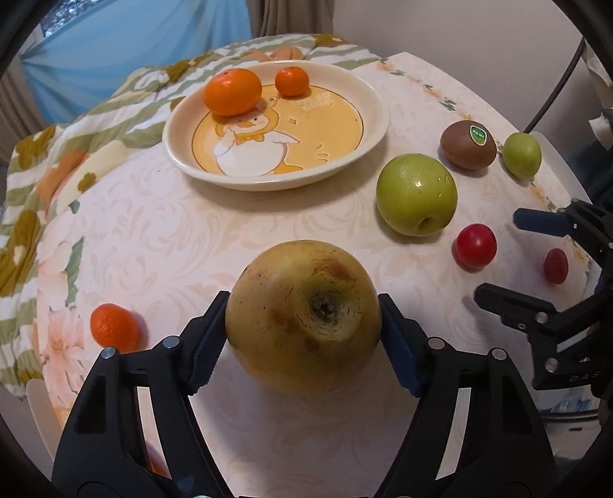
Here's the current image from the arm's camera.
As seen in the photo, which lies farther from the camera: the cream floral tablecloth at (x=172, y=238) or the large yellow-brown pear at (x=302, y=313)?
The cream floral tablecloth
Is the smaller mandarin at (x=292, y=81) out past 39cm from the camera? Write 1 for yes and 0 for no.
0
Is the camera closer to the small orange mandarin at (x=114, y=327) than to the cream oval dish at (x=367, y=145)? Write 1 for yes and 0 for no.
1
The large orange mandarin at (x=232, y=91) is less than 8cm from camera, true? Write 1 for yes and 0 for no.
0
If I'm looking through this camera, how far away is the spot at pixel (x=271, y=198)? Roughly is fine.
17cm
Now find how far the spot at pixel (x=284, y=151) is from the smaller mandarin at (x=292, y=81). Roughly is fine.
9cm
